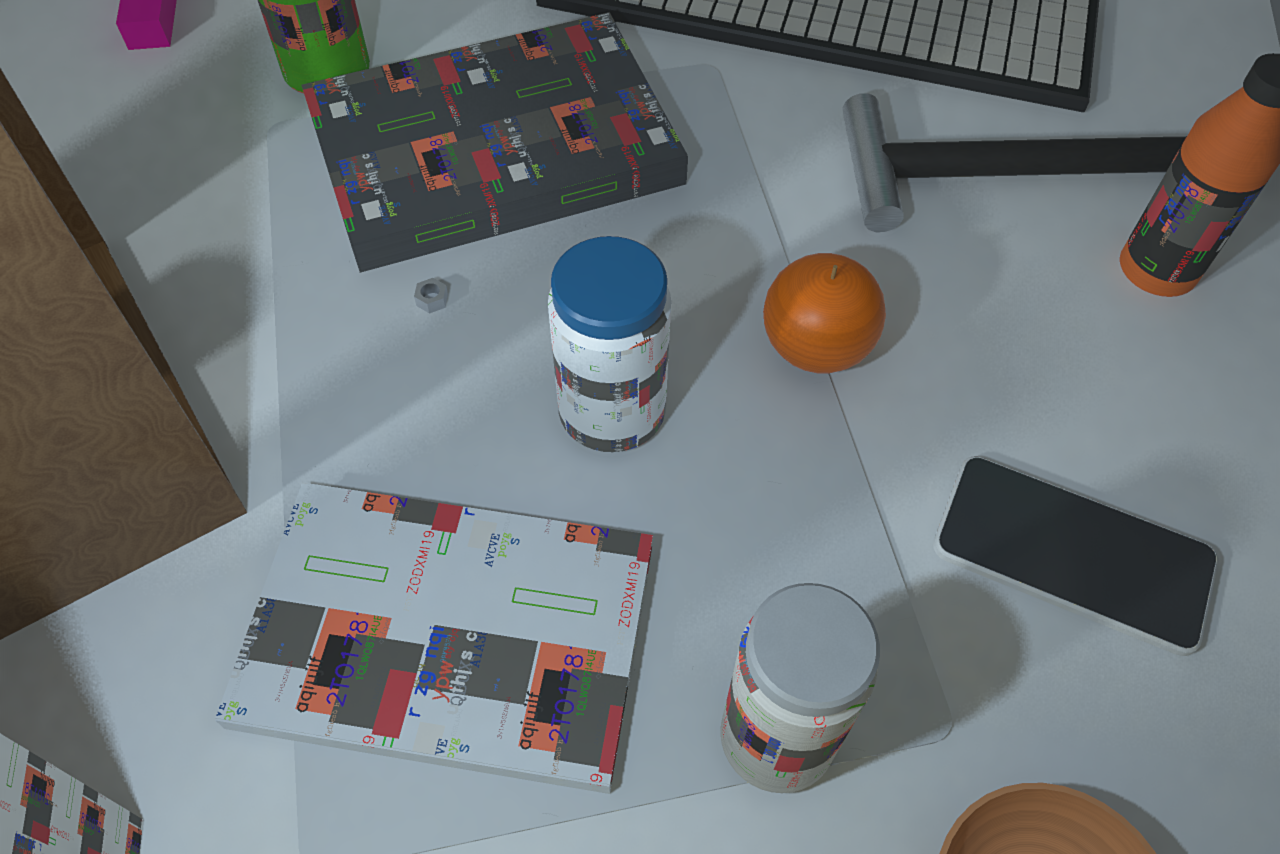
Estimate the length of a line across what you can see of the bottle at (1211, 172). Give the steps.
Real size ≈ 5.2 cm
Opposite edges: (1179, 151), (1253, 200)
Size in the image = sqrt((1253 - 1179)^2 + (200 - 151)^2) = 89 px
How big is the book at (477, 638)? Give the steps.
Real size ≈ 20.5 cm
Opposite edges: (258, 601), (631, 664)
Size in the image = sqrt((631 - 258)^2 + (664 - 601)^2) = 378 px
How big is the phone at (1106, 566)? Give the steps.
Real size ≈ 15.1 cm
Opposite edges: (946, 505), (1208, 605)
Size in the image = sqrt((1208 - 946)^2 + (605 - 505)^2) = 280 px
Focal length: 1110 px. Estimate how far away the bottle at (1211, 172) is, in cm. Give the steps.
Depth = focal length * real size / size in the image = 1110 * 5.2 / 89 = 64.9 cm
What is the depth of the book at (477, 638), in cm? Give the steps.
Depth = focal length * real size / size in the image = 1110 * 20.5 / 378 = 60.2 cm
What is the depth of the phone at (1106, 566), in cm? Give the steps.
Depth = focal length * real size / size in the image = 1110 * 15.1 / 280 = 59.9 cm
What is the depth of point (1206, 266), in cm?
72.1
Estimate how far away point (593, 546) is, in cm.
62.0
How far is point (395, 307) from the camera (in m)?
0.727
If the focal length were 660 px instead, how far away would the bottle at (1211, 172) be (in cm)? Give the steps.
Depth = focal length * real size / size in the image = 660 * 5.2 / 89 = 38.6 cm
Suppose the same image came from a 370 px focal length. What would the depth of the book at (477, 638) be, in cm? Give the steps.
Depth = focal length * real size / size in the image = 370 * 20.5 / 378 = 20.1 cm
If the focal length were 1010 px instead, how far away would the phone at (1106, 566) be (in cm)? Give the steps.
Depth = focal length * real size / size in the image = 1010 * 15.1 / 280 = 54.5 cm
